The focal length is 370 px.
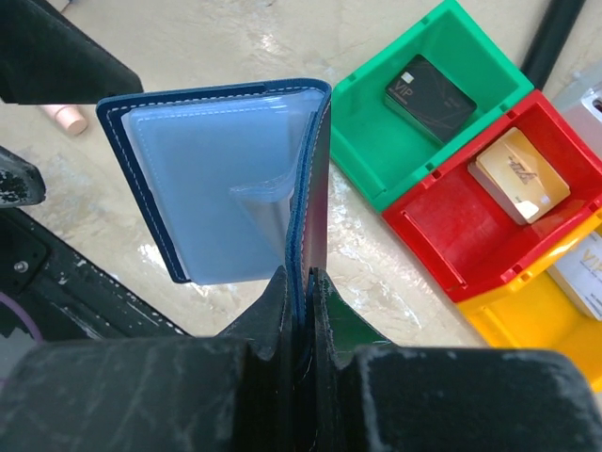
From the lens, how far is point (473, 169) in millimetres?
400

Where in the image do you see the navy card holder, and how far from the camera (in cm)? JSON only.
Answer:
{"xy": [217, 188], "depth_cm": 14.2}

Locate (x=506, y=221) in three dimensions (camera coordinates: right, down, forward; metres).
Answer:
(0.219, -0.011, 0.407)

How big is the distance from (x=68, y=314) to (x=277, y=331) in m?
0.453

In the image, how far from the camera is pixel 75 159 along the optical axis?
0.449 m

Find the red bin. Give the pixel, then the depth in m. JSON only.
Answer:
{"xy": [442, 227], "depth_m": 0.412}

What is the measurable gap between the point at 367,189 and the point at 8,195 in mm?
315

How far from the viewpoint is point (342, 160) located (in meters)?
0.390

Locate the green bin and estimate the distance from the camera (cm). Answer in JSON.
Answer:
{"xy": [376, 141], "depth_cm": 42.3}

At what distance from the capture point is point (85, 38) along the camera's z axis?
0.173 metres

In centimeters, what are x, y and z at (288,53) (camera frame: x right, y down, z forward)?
(-2.4, -21.3, 43.9)

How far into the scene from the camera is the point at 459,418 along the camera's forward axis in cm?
2.9

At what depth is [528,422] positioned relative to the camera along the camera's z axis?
0.030 metres

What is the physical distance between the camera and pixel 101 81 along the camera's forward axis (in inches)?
7.16

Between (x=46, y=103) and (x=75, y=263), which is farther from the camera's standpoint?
(x=75, y=263)

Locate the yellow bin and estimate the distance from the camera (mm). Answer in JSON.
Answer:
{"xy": [527, 333], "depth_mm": 399}

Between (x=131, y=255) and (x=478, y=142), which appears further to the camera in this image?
(x=131, y=255)

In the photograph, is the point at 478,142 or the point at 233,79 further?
the point at 233,79

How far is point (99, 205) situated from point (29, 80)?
0.290m

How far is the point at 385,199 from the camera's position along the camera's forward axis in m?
0.377

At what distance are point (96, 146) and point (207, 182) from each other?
0.389 meters
